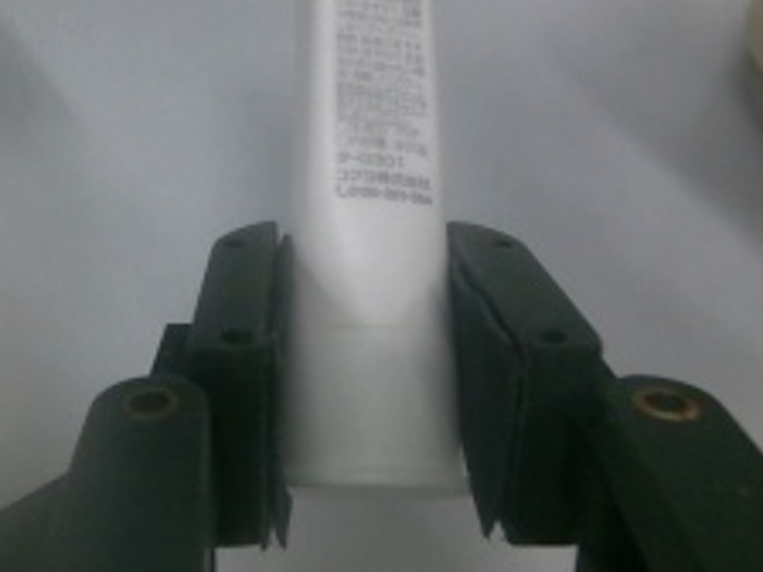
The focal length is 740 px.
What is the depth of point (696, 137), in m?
0.162
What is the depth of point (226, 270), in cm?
8.3
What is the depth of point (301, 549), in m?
0.140
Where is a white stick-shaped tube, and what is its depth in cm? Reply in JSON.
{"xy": [369, 423], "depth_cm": 7.7}
